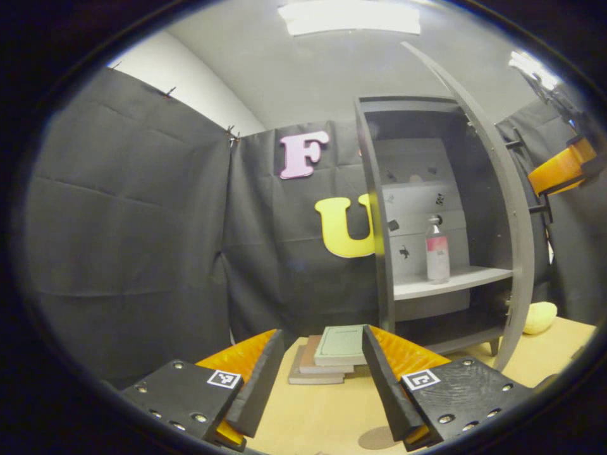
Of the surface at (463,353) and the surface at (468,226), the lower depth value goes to the surface at (463,353).
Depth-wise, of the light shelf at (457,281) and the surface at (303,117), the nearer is the light shelf at (457,281).
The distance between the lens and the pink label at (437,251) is 451 mm.
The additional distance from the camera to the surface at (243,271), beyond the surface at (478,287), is 567 mm.
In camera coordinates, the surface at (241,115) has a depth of 2169 mm.
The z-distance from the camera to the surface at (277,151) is 1186 mm.
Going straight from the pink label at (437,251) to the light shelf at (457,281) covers 125 mm.
